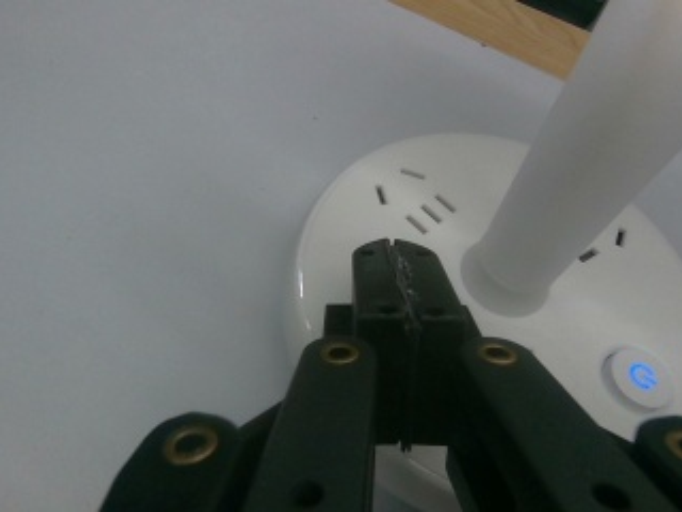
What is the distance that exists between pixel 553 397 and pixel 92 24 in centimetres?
25.1

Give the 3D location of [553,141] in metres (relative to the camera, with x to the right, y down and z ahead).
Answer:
(0.039, -0.021, 0.084)

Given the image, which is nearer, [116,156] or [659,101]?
[659,101]

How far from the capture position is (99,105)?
7.50 inches

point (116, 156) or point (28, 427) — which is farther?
point (116, 156)

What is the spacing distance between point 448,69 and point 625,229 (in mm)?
124

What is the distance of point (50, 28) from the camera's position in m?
0.215

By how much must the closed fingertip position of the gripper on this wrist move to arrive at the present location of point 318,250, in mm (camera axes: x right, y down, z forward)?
(-16, -8, 15)

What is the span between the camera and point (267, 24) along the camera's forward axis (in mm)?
232

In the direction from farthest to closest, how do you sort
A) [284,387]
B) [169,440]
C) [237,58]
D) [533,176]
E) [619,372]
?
[237,58] → [284,387] → [619,372] → [533,176] → [169,440]

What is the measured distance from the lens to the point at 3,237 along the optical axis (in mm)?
153

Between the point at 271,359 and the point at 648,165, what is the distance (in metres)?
0.106

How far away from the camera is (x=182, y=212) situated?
0.165 m

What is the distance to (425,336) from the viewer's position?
0.074 meters

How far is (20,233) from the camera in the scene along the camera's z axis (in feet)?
0.508

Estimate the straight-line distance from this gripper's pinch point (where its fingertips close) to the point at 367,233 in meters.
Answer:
0.023

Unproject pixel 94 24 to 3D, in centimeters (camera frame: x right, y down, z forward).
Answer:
(-11.7, -11.0, 22.0)

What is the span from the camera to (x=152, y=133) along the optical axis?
0.607ft

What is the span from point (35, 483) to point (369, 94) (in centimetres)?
18.4

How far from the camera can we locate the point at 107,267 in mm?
151

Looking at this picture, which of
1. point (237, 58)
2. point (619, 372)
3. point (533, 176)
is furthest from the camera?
point (237, 58)

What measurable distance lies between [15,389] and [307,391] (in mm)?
110

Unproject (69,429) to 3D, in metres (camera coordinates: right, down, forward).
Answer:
(-0.073, 0.046, 0.124)

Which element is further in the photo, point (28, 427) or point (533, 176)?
point (28, 427)

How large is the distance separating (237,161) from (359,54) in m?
0.090

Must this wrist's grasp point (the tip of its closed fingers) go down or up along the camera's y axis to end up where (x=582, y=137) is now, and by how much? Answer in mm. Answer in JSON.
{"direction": "up", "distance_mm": 26}

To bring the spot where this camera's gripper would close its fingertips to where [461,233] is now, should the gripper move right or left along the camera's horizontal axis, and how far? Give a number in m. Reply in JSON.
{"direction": "right", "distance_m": 0.025}
